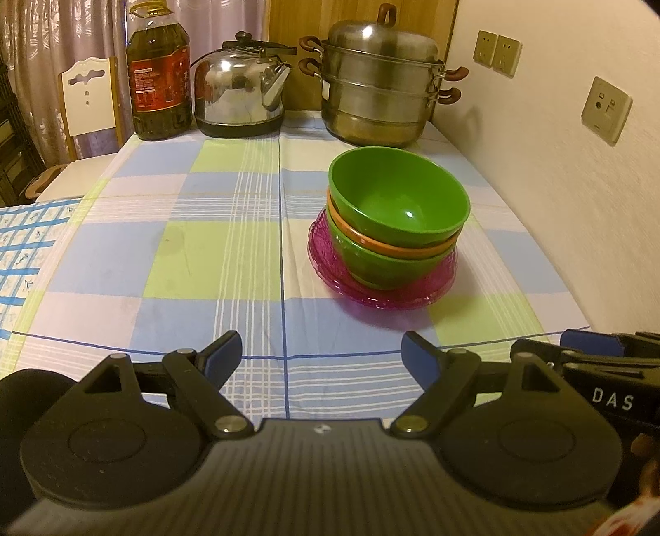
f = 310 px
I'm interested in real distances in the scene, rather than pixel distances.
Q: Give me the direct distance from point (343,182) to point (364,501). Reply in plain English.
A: Roughly 31.6 cm.
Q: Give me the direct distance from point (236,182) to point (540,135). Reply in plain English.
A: Roughly 58.9 cm.
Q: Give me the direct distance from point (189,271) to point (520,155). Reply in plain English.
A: Roughly 64.1 cm.
